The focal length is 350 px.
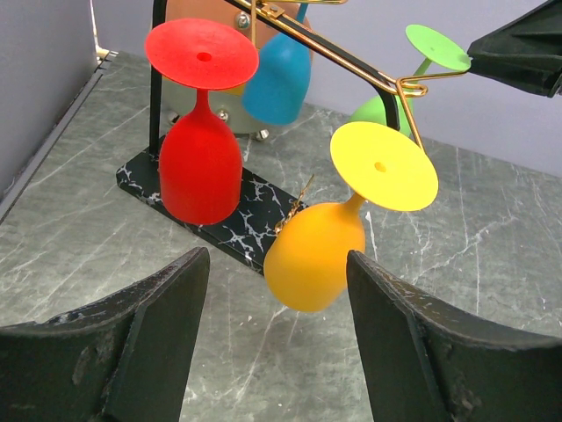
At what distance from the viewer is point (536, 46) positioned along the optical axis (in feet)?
0.99

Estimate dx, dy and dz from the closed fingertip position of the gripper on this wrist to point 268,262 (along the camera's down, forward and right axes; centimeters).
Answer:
(2.8, 17.6, -1.3)

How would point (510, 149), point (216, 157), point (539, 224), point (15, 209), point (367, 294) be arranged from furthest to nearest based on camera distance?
point (510, 149) > point (539, 224) > point (15, 209) > point (216, 157) > point (367, 294)

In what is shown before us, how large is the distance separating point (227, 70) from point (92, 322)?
196 mm

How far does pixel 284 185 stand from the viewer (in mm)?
577

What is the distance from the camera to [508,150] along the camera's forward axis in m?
0.83

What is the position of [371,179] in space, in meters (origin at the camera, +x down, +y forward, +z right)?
(-0.020, 0.210, 0.056)

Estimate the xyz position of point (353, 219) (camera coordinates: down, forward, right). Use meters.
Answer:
(0.005, 0.263, 0.056)

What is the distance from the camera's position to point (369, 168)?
0.21 metres

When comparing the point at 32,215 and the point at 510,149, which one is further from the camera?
the point at 510,149

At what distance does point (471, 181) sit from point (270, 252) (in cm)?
61.5

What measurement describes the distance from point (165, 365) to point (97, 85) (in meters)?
0.63

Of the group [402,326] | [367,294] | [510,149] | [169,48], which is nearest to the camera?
[402,326]

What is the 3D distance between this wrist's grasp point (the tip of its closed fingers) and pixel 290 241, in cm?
13.4

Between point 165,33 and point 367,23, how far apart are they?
50.3 cm

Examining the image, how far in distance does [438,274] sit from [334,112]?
40.2 centimetres

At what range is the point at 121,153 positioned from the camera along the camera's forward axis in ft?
1.70

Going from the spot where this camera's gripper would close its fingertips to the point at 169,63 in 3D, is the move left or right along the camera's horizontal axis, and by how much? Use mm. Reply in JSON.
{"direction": "left", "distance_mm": 72}

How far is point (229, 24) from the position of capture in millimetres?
442

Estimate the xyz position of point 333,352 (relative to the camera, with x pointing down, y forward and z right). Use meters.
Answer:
(0.175, 0.429, 0.066)

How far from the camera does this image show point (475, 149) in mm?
836

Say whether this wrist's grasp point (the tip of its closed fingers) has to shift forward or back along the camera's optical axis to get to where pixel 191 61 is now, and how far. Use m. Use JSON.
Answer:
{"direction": "forward", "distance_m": 0.075}

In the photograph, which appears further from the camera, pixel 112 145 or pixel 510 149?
pixel 510 149

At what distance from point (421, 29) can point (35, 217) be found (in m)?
0.49

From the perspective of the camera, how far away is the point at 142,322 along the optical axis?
0.264 ft

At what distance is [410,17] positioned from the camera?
0.60 m
